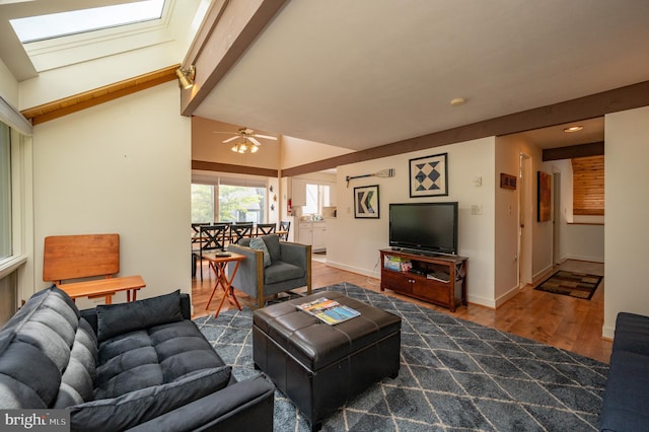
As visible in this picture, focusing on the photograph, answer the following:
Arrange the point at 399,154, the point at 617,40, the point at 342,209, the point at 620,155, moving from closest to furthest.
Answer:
the point at 617,40
the point at 620,155
the point at 399,154
the point at 342,209

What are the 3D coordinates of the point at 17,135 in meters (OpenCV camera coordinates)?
(-2.65, -0.70, 2.33)

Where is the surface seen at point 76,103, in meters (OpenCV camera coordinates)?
(-2.35, -1.06, 2.56)

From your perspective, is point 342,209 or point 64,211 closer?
point 64,211

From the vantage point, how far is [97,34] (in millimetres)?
2520

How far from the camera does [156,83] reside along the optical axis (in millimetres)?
2957

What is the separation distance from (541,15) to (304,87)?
174 cm

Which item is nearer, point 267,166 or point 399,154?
point 399,154

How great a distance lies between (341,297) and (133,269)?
7.40ft

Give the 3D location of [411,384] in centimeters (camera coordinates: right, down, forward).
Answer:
(62, 120, 192)

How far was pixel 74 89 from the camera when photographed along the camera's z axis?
245cm

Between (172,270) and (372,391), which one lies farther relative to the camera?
(172,270)

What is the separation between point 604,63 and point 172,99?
4.02 meters

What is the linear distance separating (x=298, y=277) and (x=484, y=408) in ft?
7.97

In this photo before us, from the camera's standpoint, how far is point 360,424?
1569 mm

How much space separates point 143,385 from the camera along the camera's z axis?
1.24 metres

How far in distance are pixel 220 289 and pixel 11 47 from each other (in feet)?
10.7

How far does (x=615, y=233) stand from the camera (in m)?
2.54

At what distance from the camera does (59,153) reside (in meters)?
2.50

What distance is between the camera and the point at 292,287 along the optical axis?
3594 mm

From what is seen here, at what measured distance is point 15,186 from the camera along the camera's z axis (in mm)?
2303

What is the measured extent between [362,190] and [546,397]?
12.2ft

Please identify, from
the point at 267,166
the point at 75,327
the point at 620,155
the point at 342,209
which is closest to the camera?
the point at 75,327
